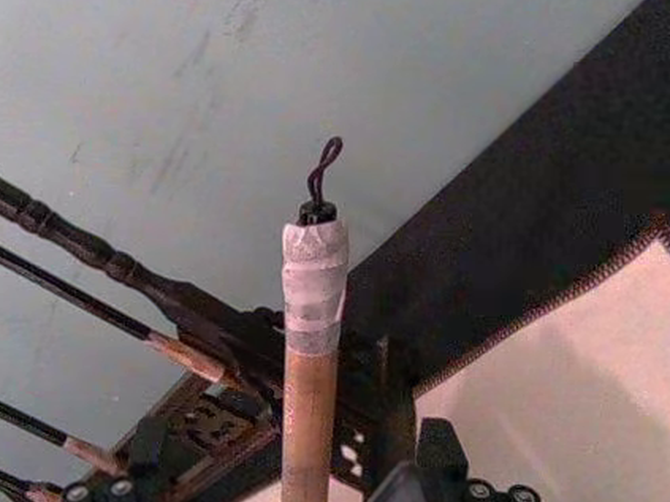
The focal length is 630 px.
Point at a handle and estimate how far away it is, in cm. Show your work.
Pixel: (309, 399)
Edges: (284, 389), (336, 390)
Size in the image = sqrt((336 - 284)^2 + (390 - 389)^2) = 52 px
Actual size: about 1.3 cm
Depth = focal length * actual size / size in the image = 630 * 1.3 / 52 = 15.8 cm
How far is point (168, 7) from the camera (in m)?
0.371
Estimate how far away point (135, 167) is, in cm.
45.3
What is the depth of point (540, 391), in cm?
24.5
